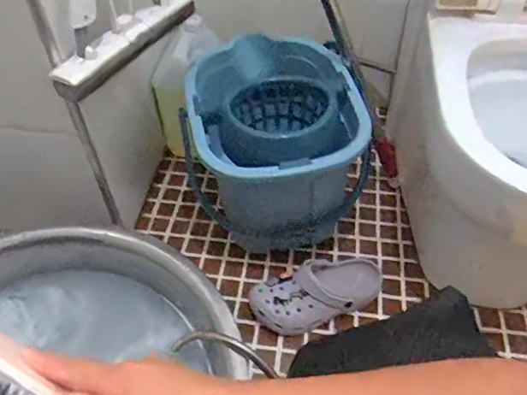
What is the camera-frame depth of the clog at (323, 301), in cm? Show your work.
Opposite edges: (256, 318), (377, 265)
True size across the view ≈ 23.8 cm
Size in pixels = sqrt((377 - 256)^2 + (318 - 265)^2) = 132 px
Focal length ≈ 490 px
Distance = focal length * true size / size in pixels = 490 * 23.8 / 132 = 88.3 cm
